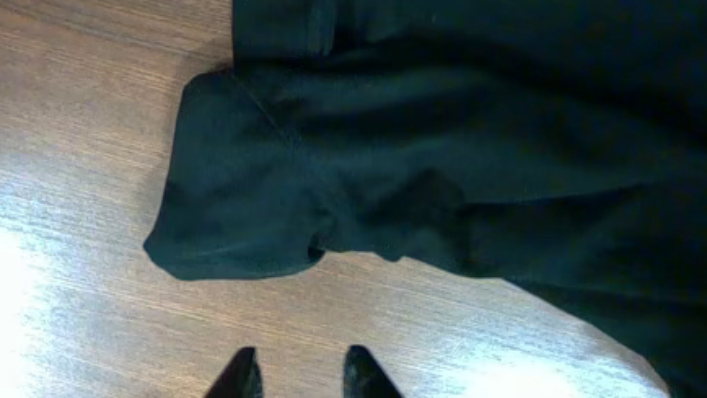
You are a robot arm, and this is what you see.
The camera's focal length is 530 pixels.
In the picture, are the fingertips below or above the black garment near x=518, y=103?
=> below
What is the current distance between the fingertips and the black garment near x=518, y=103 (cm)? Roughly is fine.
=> 27
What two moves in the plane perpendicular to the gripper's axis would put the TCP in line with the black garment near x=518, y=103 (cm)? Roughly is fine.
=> 13 to the right, then 2 down
